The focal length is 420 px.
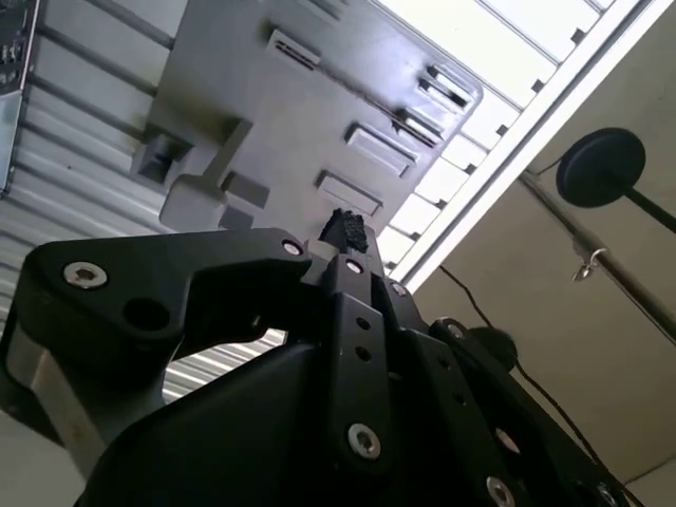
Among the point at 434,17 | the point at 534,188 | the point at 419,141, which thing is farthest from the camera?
the point at 534,188

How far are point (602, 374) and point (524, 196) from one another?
0.978m

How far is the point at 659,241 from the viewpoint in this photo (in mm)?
1342

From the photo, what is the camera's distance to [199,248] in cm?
9.0

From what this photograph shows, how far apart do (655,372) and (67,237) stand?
2115 millimetres

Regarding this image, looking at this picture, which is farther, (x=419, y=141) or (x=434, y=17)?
(x=419, y=141)

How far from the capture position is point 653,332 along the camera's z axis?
1.581 meters

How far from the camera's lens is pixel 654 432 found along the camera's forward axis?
1.944 m

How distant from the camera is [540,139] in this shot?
0.345m

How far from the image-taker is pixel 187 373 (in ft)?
1.633

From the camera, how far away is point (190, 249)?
88 mm

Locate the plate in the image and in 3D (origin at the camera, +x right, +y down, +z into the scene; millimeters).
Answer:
[306,107], at (-23, -112, 322)

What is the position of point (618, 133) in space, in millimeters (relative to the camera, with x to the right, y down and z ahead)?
(761, -322, 1117)

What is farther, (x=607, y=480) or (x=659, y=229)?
(x=659, y=229)

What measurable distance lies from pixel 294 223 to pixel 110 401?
0.321 metres

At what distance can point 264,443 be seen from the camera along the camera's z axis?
0.206 ft

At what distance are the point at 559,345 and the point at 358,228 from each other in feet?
5.638

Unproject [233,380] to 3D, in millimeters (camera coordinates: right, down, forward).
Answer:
(-18, 22, 71)
